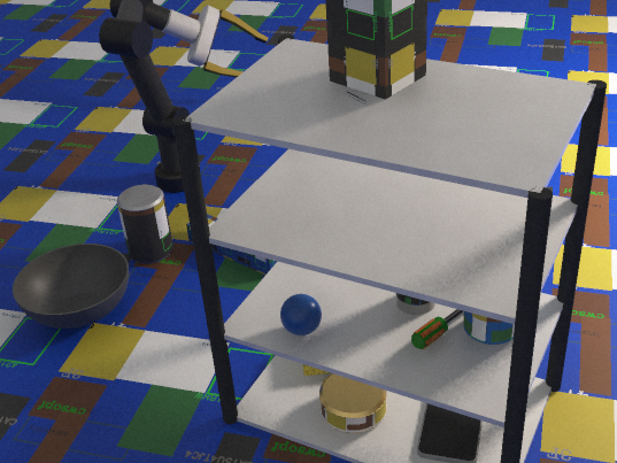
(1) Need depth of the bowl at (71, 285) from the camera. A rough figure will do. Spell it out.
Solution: One hundred thirty-four centimetres.
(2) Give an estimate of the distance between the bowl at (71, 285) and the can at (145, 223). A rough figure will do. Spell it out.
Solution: Fifteen centimetres.
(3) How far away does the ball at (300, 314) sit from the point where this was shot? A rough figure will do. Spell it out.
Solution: Ninety-eight centimetres.
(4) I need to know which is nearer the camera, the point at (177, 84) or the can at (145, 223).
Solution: The can at (145, 223).
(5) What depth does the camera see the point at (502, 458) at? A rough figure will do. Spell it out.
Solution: Ninety centimetres.
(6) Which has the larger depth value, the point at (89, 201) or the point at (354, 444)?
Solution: The point at (89, 201).
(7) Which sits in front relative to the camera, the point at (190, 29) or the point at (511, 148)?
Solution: The point at (511, 148).
